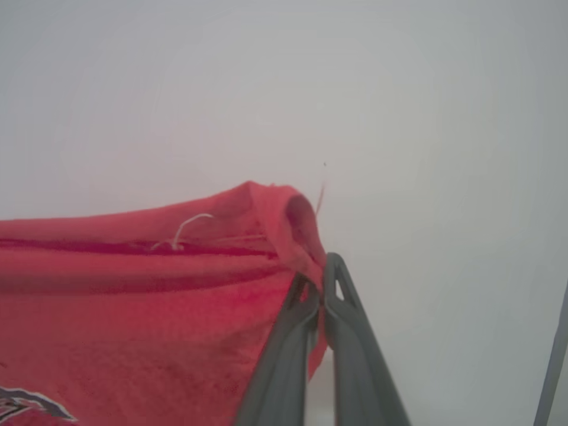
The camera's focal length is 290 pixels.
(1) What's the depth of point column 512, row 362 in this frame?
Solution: Depth: 0.348 meters.
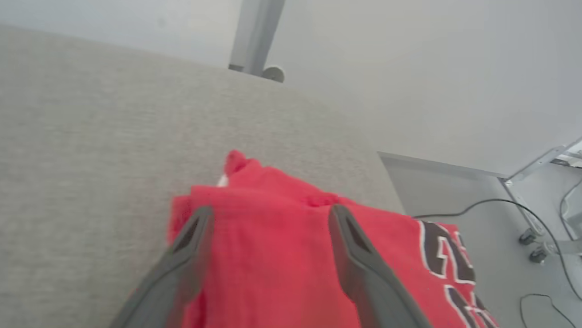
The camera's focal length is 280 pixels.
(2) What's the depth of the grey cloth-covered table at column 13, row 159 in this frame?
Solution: Depth: 0.156 meters.
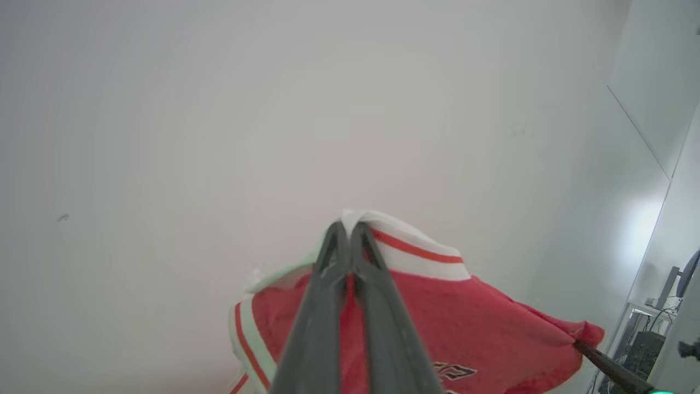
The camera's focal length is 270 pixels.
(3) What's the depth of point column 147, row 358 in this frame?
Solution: Depth: 0.289 meters.
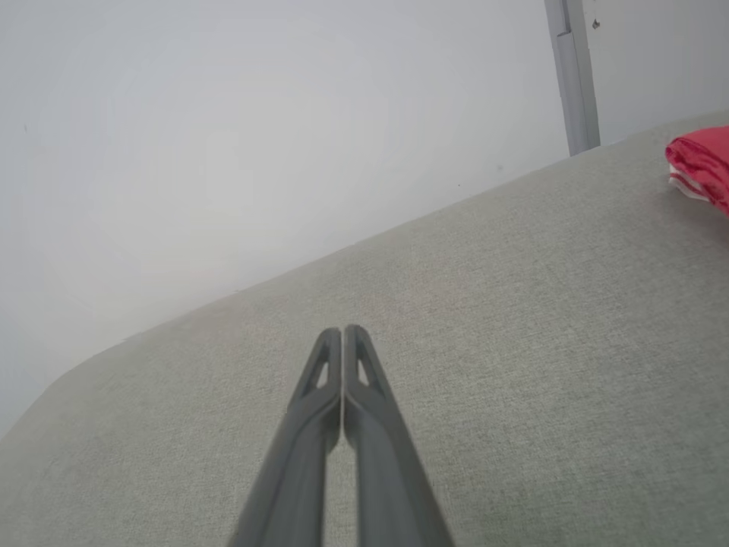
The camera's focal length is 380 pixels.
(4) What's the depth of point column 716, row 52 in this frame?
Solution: Depth: 0.578 meters.
